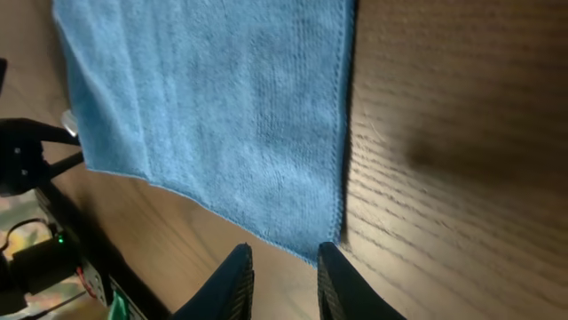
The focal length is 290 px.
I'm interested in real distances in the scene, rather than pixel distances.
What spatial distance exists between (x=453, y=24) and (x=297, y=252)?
122 millimetres

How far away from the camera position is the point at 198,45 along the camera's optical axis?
0.16 m

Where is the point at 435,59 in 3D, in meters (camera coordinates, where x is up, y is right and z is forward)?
(0.032, 0.050, 0.093)

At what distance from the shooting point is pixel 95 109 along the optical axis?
0.861ft

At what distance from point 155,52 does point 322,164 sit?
13.4 centimetres

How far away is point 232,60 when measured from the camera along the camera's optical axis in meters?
0.14

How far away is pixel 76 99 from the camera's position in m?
0.28

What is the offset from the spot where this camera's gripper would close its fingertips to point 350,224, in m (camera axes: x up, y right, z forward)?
(0.005, 0.032, 0.038)

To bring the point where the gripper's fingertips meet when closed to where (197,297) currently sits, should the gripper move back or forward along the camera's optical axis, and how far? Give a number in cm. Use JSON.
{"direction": "back", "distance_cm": 3.4}

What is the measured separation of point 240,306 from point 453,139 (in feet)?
0.28

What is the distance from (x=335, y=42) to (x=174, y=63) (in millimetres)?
110

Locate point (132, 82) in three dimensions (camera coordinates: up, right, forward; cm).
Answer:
(5.7, -11.0, 21.3)

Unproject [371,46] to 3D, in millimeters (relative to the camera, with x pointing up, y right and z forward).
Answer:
(41, 33, 104)

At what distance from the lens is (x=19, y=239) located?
1.393ft

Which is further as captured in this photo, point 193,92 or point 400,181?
point 193,92

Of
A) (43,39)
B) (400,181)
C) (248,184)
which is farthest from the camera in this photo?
(43,39)

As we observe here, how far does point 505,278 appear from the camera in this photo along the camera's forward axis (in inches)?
3.92

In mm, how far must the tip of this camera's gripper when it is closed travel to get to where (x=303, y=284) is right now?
80

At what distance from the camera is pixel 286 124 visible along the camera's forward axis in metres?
0.14

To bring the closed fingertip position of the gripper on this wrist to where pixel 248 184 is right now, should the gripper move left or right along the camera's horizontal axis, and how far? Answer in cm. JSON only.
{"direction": "left", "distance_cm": 1.9}

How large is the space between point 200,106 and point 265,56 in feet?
0.20

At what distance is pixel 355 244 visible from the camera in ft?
0.44

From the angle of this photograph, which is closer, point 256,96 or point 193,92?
point 256,96

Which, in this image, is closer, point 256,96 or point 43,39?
point 256,96

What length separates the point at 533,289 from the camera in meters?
0.10

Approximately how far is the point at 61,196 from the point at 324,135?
51.9 cm

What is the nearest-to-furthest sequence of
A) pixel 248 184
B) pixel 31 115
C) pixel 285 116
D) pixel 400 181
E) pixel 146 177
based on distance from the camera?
pixel 400 181, pixel 285 116, pixel 248 184, pixel 146 177, pixel 31 115
